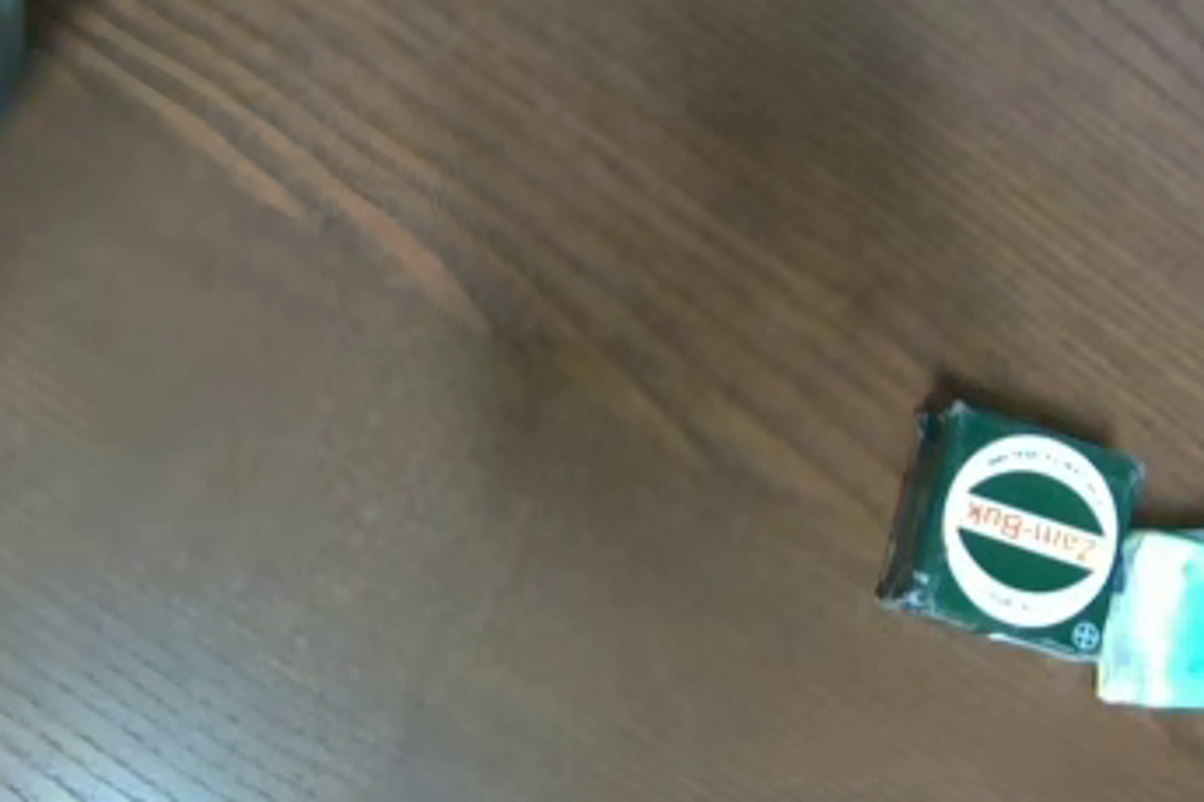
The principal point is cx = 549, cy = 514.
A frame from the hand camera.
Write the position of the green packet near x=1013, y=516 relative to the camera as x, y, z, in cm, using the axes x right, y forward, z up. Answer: (13.5, 33.1, -0.1)
